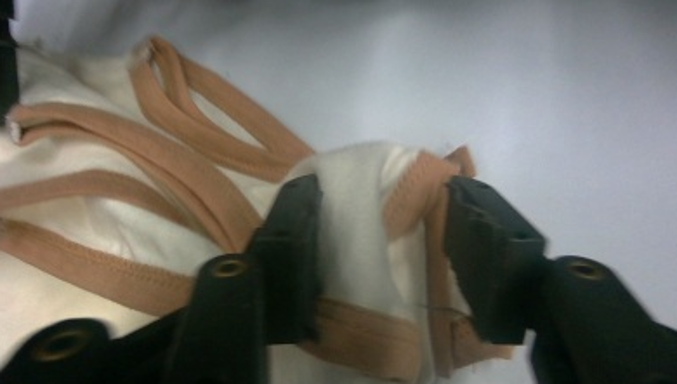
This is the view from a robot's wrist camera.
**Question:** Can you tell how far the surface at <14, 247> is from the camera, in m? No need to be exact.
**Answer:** Roughly 0.12m.

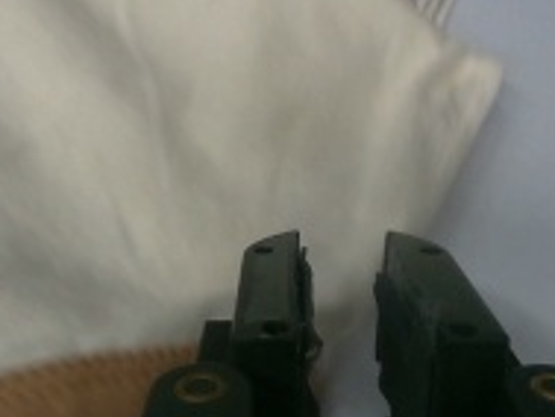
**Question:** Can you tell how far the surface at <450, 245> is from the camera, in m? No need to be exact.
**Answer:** Roughly 0.13m.

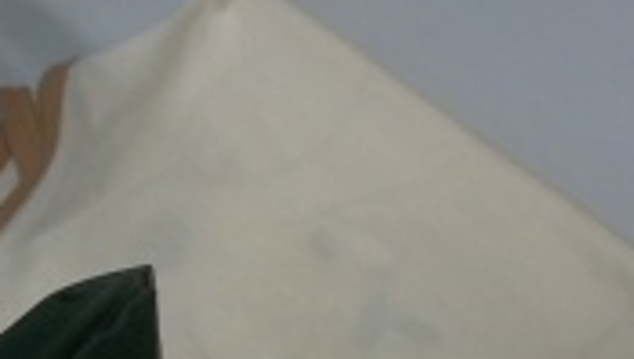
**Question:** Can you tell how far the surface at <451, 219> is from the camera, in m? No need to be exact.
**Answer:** Roughly 0.23m.

